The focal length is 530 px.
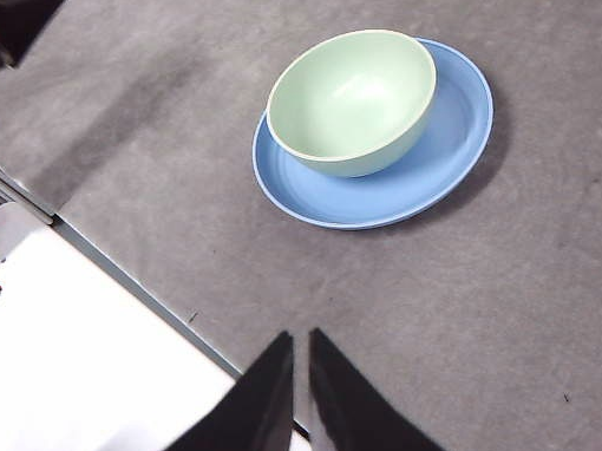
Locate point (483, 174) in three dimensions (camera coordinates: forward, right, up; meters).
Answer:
(0.403, 0.138, 0.039)

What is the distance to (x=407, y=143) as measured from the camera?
1.279 ft

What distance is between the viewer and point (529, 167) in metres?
0.393

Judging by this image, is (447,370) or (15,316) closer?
(447,370)

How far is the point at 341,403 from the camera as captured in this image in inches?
3.45

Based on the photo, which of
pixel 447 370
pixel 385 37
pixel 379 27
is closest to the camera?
pixel 447 370

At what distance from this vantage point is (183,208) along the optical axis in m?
0.489

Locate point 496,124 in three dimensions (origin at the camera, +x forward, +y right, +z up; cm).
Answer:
(42.3, 15.5, 8.0)

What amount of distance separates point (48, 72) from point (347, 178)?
473 mm

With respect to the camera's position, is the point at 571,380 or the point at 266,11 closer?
the point at 571,380

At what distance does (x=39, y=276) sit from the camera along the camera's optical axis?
1.648 ft

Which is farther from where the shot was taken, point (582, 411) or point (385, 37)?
point (385, 37)

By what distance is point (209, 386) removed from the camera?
0.389 metres

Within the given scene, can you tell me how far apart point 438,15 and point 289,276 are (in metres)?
0.294

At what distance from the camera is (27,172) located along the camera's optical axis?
59.4cm

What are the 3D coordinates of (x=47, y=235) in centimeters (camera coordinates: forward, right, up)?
(52.9, -25.1, -1.0)

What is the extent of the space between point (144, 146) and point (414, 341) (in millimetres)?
348

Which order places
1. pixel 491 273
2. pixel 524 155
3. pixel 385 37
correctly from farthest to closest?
pixel 385 37, pixel 524 155, pixel 491 273

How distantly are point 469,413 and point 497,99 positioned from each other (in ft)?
0.822

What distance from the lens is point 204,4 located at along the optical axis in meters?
0.654

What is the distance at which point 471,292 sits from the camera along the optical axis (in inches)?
14.15

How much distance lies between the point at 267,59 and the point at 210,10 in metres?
0.141

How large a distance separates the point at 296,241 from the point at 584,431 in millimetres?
231
